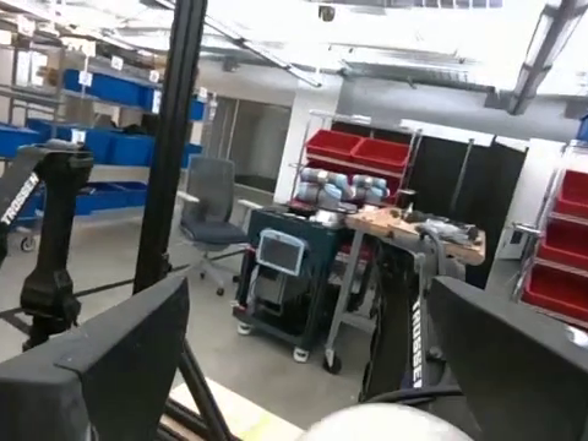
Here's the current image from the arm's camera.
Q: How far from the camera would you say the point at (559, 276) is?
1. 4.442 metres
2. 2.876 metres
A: 2. 2.876 metres
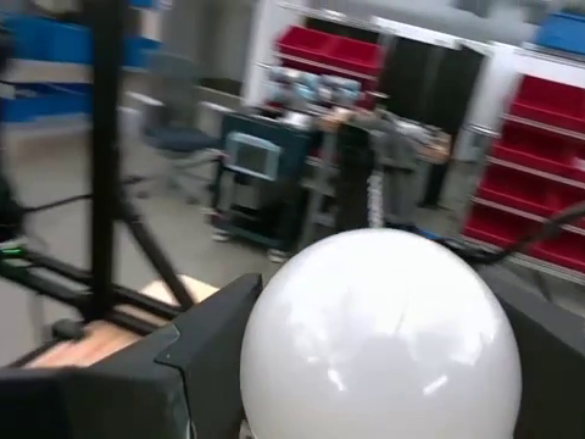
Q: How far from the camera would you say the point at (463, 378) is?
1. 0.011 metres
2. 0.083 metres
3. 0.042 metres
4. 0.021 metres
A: 2. 0.083 metres
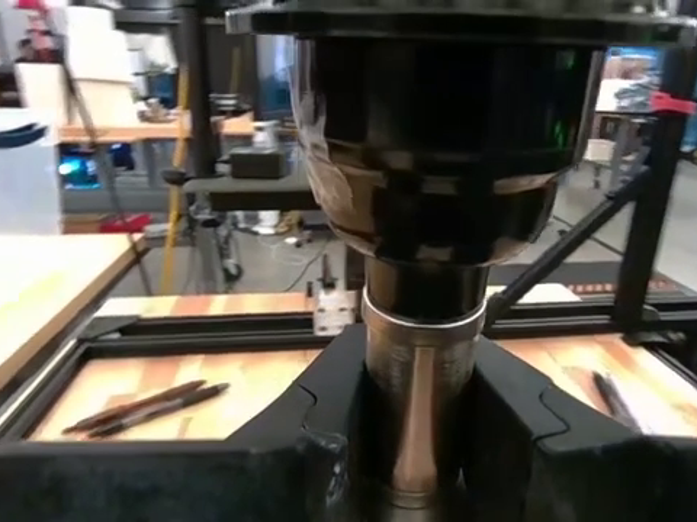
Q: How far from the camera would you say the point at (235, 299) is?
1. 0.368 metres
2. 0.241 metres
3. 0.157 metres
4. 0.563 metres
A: 4. 0.563 metres
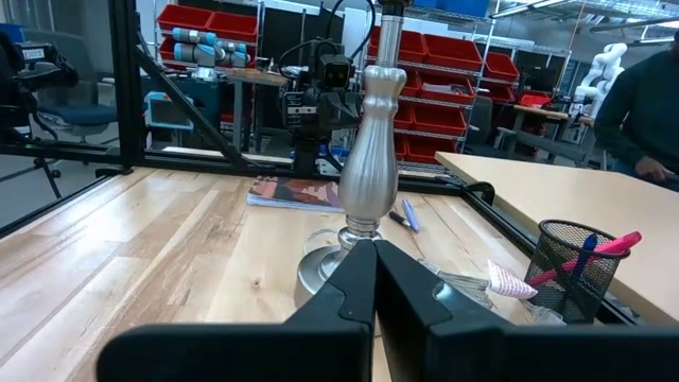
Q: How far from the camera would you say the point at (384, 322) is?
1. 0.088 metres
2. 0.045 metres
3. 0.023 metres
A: 1. 0.088 metres
